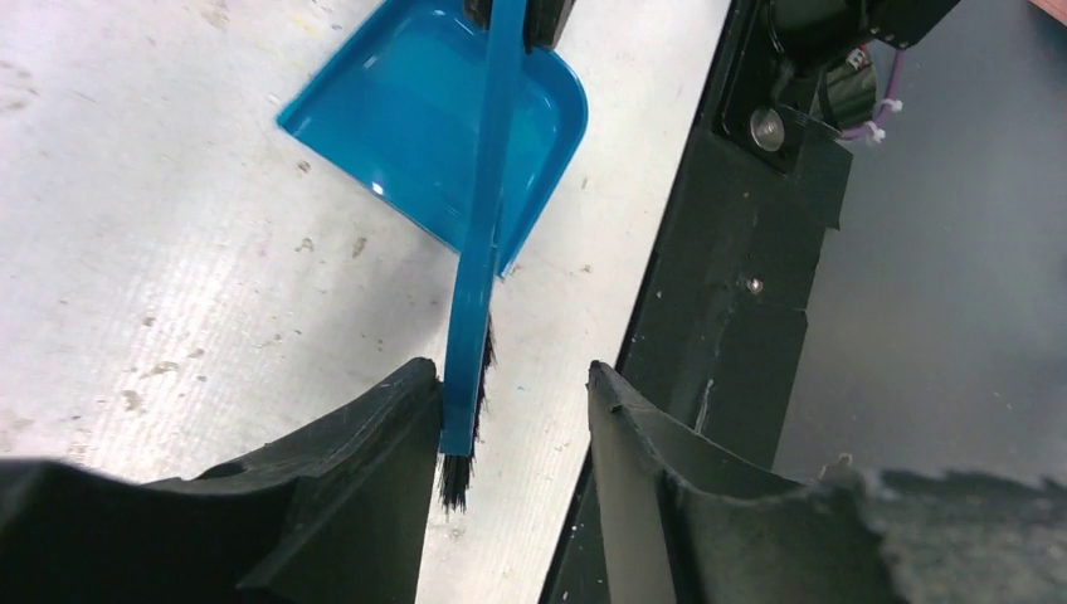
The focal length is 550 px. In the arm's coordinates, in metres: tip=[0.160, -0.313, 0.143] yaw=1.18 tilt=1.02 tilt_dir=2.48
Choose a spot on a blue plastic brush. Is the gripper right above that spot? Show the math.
Blue plastic brush: pixel (468, 352)
Spot straight below the gripper: (412, 360)
Offset right in the picture ≈ -0.015 m, after correcting for the viewing angle (in raw pixels, the point is right of the landing spot)
Offset up in the picture ≈ 0.005 m
Picture right, in the arm's axes = (cos(yaw), sin(yaw)) = (cos(1.18), sin(1.18)) = (0.381, 0.925)
Picture up, in the arm's axes = (-sin(yaw), cos(yaw)) = (-0.925, 0.381)
Move = offset right · picture right + offset up · picture up = -0.015 · (0.381, 0.925) + 0.005 · (-0.925, 0.381) = (-0.010, -0.012) m
Goal = tip + move = (0.160, -0.313) + (-0.010, -0.012) = (0.150, -0.325) m
Length of the move = √((-0.010)² + (-0.012)²) = 0.016 m
Lined up (within 0.02 m)? 0.016 < 0.02, so yes
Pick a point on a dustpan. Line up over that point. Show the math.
Dustpan: pixel (383, 113)
Spot straight below the gripper: (412, 360)
Offset right in the picture ≈ -0.019 m
Offset up in the picture ≈ 0.122 m
Picture right, in the arm's axes = (cos(yaw), sin(yaw)) = (cos(1.18), sin(1.18)) = (0.381, 0.925)
Picture up, in the arm's axes = (-sin(yaw), cos(yaw)) = (-0.925, 0.381)
Move = offset right · picture right + offset up · picture up = -0.019 · (0.381, 0.925) + 0.122 · (-0.925, 0.381) = (-0.120, 0.029) m
Goal = tip + move = (0.160, -0.313) + (-0.120, 0.029) = (0.040, -0.284) m
Length of the move = √((-0.120)² + 0.029²) = 0.123 m
Already lined up (within 0.02 m)? 0.123 ≥ 0.02, so no
